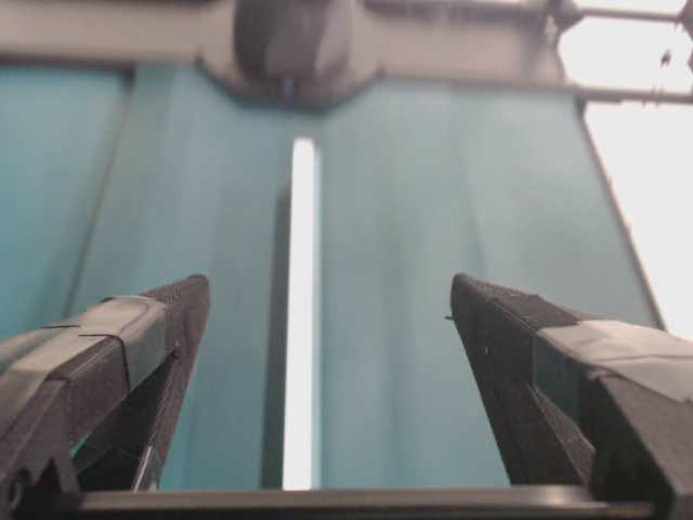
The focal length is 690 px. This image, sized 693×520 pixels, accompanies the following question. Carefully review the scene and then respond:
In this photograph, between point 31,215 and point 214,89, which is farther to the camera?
point 214,89

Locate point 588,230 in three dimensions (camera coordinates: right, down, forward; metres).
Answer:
(0.219, -0.022, 0.592)

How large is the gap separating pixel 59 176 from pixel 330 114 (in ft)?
0.828

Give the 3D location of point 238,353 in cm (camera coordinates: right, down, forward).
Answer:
(-6.6, 6.8, 47.7)

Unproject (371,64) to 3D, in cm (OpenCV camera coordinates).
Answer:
(3.9, -19.7, 70.8)

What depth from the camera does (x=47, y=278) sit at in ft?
1.681

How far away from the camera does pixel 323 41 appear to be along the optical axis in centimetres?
66.3

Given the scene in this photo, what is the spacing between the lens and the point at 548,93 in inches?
28.28

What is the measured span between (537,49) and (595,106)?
0.102 meters

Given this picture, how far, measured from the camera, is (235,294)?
51.2 centimetres

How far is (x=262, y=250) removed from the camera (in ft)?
1.778

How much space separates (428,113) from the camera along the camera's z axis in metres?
0.676

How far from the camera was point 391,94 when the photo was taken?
0.691 m

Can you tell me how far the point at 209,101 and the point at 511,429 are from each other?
58.0 cm

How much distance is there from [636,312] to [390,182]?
0.227 metres

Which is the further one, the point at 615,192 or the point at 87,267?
the point at 615,192

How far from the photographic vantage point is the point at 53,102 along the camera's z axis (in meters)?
0.644

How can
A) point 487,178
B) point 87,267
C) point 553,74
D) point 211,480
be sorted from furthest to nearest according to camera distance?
point 553,74 > point 487,178 > point 87,267 > point 211,480

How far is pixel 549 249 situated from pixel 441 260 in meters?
0.096

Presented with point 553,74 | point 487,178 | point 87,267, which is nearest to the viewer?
point 87,267

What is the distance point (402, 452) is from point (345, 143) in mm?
304

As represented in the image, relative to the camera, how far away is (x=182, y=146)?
24.19 inches
